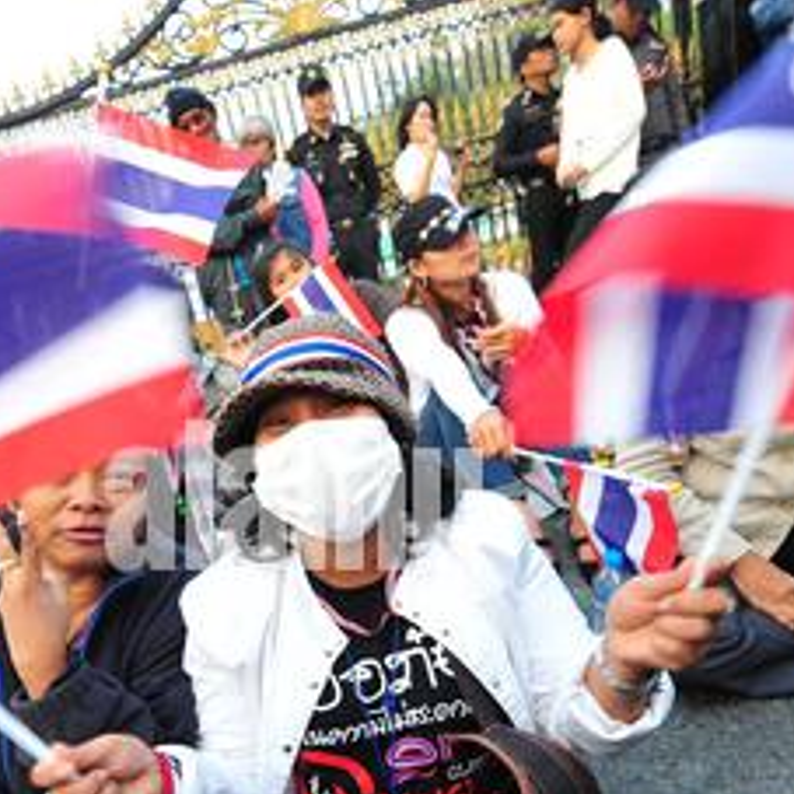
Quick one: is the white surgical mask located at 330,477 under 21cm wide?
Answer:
Yes
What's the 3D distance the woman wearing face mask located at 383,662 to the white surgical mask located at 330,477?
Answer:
I'd say 20.9cm.
